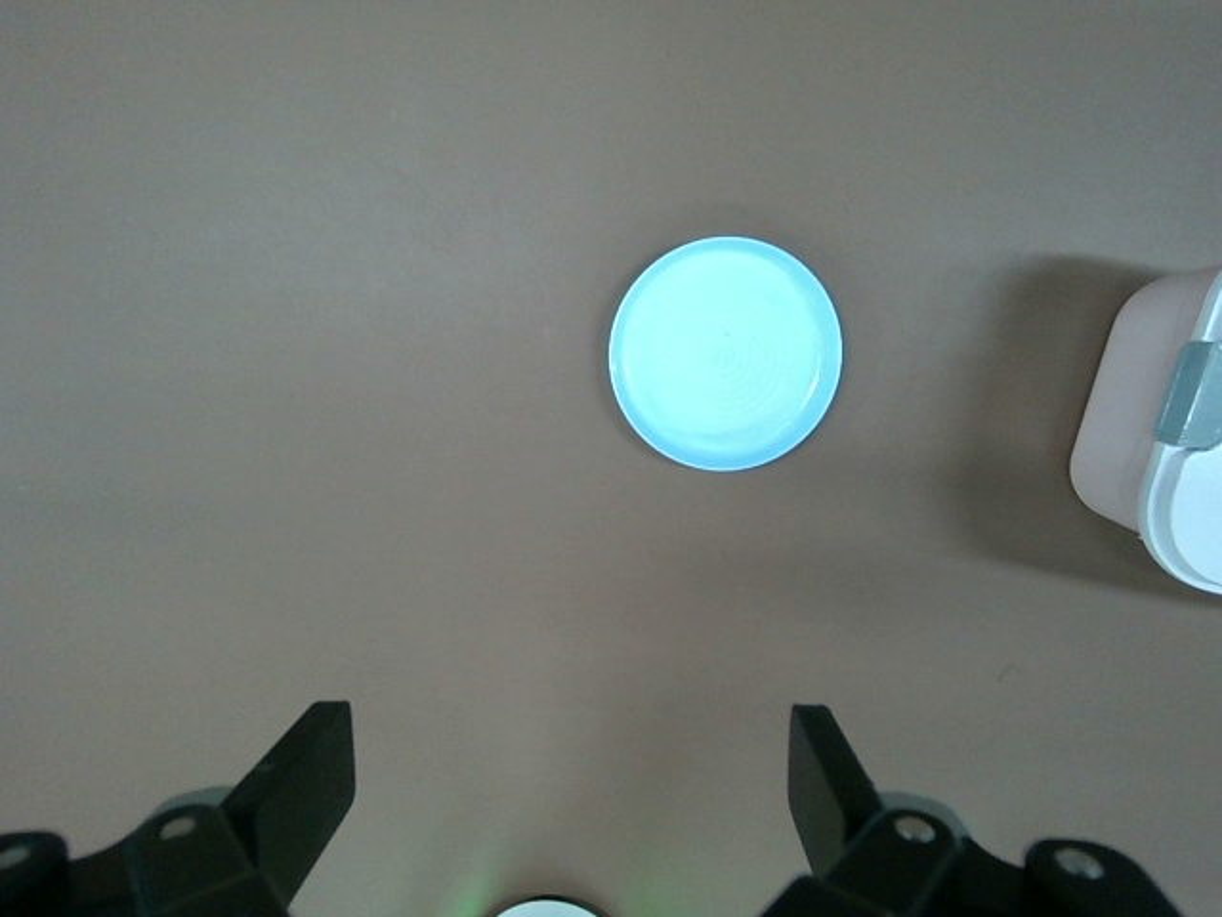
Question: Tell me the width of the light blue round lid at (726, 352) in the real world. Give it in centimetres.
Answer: 18.6 centimetres

